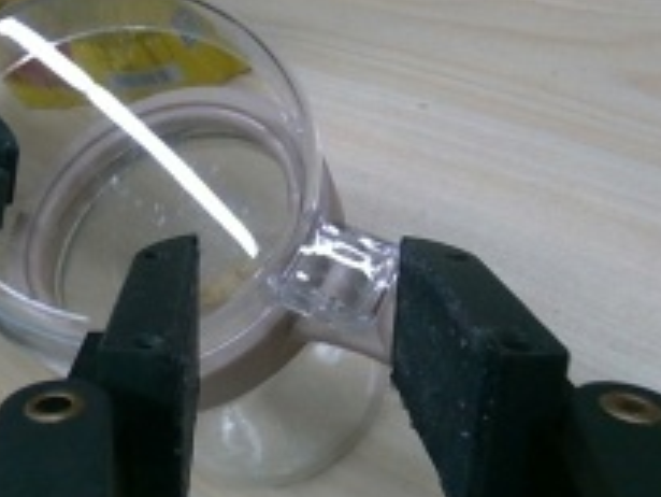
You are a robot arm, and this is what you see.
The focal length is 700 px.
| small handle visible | 1 |
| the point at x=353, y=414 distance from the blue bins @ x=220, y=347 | not in the image |
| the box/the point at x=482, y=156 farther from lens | not found |
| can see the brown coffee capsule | 0 |
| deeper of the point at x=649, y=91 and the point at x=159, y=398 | the point at x=649, y=91 |
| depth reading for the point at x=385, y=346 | 12 cm |
